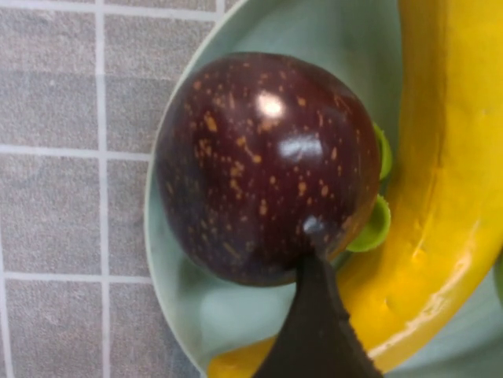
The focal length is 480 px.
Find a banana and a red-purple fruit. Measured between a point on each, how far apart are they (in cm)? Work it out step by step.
Banana: pixel (443, 182), depth ≈ 13.4 cm
Red-purple fruit: pixel (264, 165), depth ≈ 11.3 cm
Offset in the image plane ≈ 5.1 cm
Depth offset = 13.4 − 11.3 = 2.1 cm
Straight-line distance = √(offset in the image plane² + depth offset²) = √(5.1² + 2.1²) = 5.5 cm
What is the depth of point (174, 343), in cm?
19.0
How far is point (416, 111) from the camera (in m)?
0.135
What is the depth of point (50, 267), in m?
0.181
